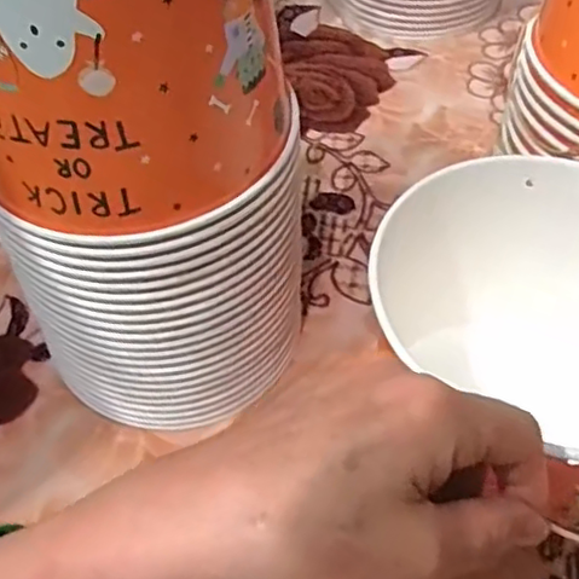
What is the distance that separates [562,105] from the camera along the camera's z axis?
398 mm

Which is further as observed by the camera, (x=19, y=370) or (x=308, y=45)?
(x=308, y=45)

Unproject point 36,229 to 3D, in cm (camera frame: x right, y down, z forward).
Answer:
(-11.1, -2.7, 31.0)

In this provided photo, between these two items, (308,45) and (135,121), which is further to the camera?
(308,45)

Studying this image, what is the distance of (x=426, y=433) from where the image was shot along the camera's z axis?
0.220 m

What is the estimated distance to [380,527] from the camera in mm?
216

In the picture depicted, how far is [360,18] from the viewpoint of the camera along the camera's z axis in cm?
68.0

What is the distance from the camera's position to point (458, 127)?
59.9 cm

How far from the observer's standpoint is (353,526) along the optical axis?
0.214 m

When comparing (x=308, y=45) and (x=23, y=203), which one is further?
(x=308, y=45)

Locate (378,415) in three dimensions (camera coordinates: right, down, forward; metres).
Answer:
(0.026, 0.037, 0.223)

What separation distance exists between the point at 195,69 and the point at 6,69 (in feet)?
0.223

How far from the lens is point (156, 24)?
0.243 meters

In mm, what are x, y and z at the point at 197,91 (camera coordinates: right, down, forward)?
(-35, -75, 269)

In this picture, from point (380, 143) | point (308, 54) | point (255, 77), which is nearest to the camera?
point (255, 77)

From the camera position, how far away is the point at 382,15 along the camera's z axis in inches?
25.72

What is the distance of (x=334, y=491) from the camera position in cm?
21.4

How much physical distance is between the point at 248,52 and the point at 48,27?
80 millimetres

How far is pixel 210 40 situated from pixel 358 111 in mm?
367

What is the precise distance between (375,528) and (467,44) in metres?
0.566

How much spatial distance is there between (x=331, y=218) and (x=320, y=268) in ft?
0.165

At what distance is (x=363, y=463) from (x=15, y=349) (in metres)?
0.316

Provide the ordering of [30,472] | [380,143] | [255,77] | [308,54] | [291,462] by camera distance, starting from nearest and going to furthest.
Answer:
1. [291,462]
2. [255,77]
3. [30,472]
4. [380,143]
5. [308,54]
